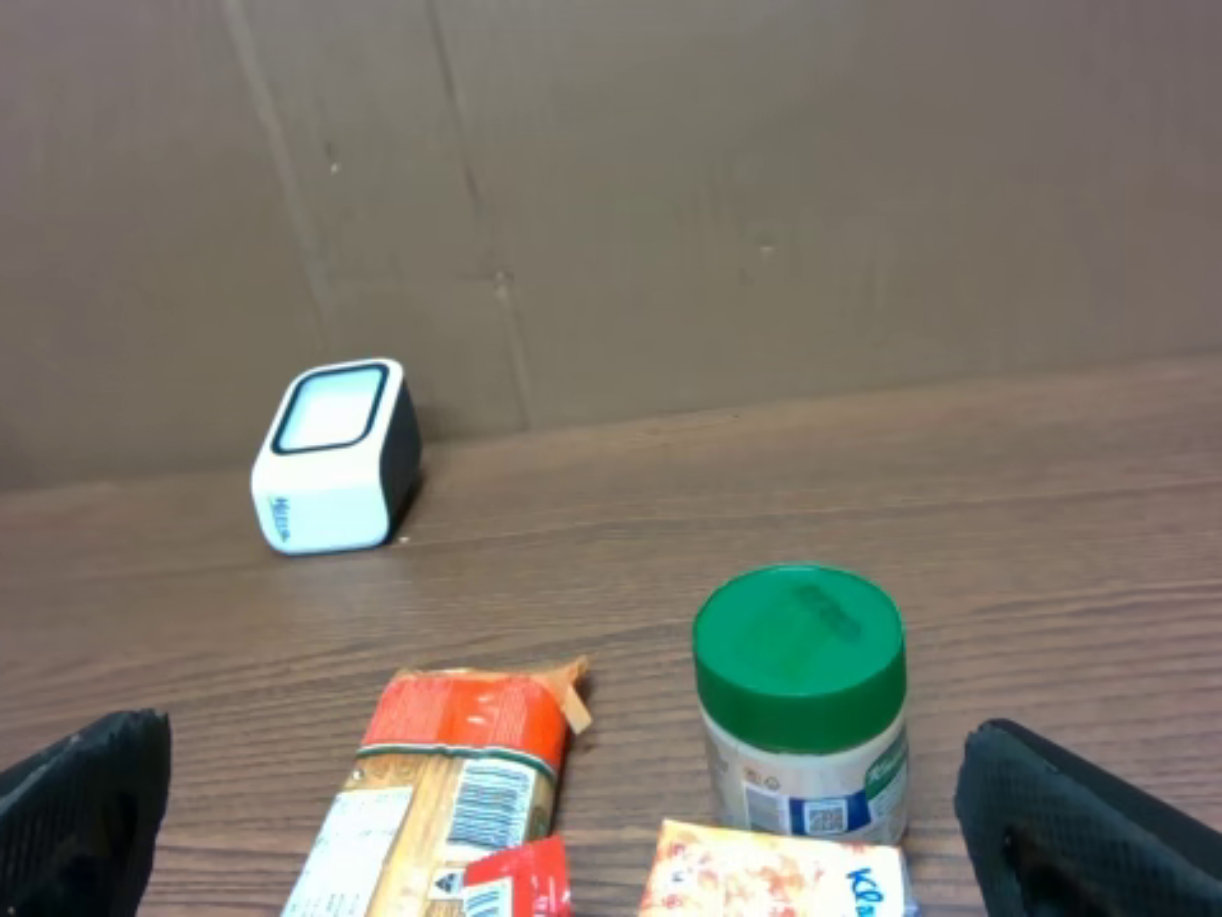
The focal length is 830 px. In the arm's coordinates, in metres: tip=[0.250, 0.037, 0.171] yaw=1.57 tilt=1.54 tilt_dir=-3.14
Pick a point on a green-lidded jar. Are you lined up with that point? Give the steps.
Green-lidded jar: at (798, 625)
Where the gripper would land, going straight down: below the picture
Gap right in the picture ≈ 0.054 m
Gap up in the picture ≈ 0.141 m
Picture right, in the arm's axes = (cos(yaw), sin(yaw)) = (cos(1.57), sin(1.57)) = (0.001, 1.000)
Picture up, in the arm's axes = (-sin(yaw), cos(yaw)) = (-1.000, 0.001)
Move = gap right × picture right + gap up × picture up = 0.054 × (0.001, 1.000) + 0.141 × (-1.000, 0.001) = (-0.141, 0.054) m
New position = tip + move = (0.250, 0.037) + (-0.141, 0.054) = (0.109, 0.091) m
Distance to move = √((-0.141)² + 0.054²) = 0.151 m
Lined up (within 0.02 m)? 0.151 ≥ 0.02, so no
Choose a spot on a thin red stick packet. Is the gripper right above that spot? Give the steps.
Thin red stick packet: at (520, 880)
Where the gripper would land, going straight down: below the picture
Gap right in the picture ≈ -0.045 m
Gap up in the picture ≈ 0.099 m
Picture right, in the arm's axes = (cos(yaw), sin(yaw)) = (cos(1.57), sin(1.57)) = (0.001, 1.000)
Picture up, in the arm's axes = (-sin(yaw), cos(yaw)) = (-1.000, 0.001)
Move = gap right × picture right + gap up × picture up = -0.045 × (0.001, 1.000) + 0.099 × (-1.000, 0.001) = (-0.099, -0.045) m
New position = tip + move = (0.250, 0.037) + (-0.099, -0.045) = (0.151, -0.008) m
Distance to move = √((-0.099)² + (-0.045)²) = 0.109 m
Lined up (within 0.02 m)? 0.109 ≥ 0.02, so no
